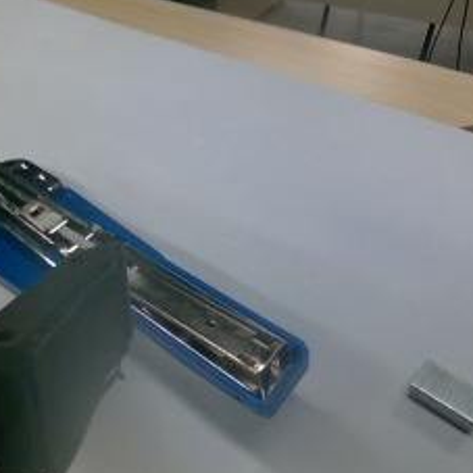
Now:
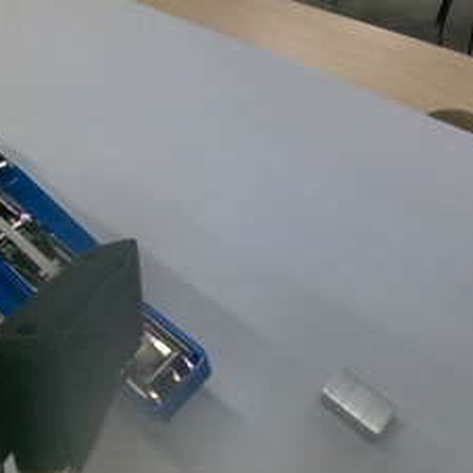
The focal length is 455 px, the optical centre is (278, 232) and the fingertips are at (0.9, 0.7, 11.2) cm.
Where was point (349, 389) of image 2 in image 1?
[439, 381]
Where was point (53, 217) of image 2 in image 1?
[116, 230]
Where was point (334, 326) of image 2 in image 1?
[409, 323]
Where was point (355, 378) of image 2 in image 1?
[443, 370]
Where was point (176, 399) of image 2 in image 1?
[282, 391]
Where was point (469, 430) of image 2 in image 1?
out of view
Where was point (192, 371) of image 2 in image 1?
[292, 365]
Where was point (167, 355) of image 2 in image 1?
[271, 347]
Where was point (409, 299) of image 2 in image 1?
out of view
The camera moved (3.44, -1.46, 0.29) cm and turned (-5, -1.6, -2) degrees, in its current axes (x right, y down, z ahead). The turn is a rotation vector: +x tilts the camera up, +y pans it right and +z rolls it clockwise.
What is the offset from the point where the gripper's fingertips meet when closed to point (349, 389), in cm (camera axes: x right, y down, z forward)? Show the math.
In image 1: (439, 381)
Lens distortion: small
Without the rotation = (439, 381) rotated by (5, 1.6, 2) degrees = (445, 345)
Disparity in x = 445 - 349 = 96 px
Pixels from centre = 445 - 278 = 167 px
Depth = (focal length * move right - pixels from centre * move ahead) / disparity = (455 * 3.44 - 167 * 0.29) / 96 = (1565.2 - 48.43) / 96 = 1516.77 / 96 = 15.8 cm
Right of the camera = (x - centre x) * depth / focal length = (349 - 278) * 15.8 / 455 = 2.5 cm
Down from the camera = (y - centre y) * depth / focal length = (389 - 232) * 15.8 / 455 = 5.5 cm
Offset = (right, down, depth) - fingertips = (2.5, 5.5, 15.8) - (0.9, 0.7, 11.2) = (1.6, 4.8, 4.6) cm
Between the fingers? no
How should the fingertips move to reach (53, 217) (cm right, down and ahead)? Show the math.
In image 1: (116, 230)
Lens distortion: small
Without the rotation = (116, 230) rotated by (5, 1.6, 2) degrees = (130, 185)
Disparity in x = 130 - 53 = 77 px
Pixels from centre = 130 - 278 = -148 px
Depth = (focal length * move right - pixels from centre * move ahead) / disparity = (455 * 3.44 - (-148) * 0.29) / 77 = (1565.2 - (-42.92)) / 77 = 1608.12 / 77 = 20.9 cm
Right of the camera = (x - centre x) * depth / focal length = (53 - 278) * 20.9 / 455 = -10.3 cm
Down from the camera = (y - centre y) * depth / focal length = (217 - 232) * 20.9 / 455 = -0.7 cm
Offset = (right, down, depth) - fingertips = (-10.3, -0.7, 20.9) - (0.9, 0.7, 11.2) = (-11.2, -1.4, 9.7) cm
Between the fingers? no
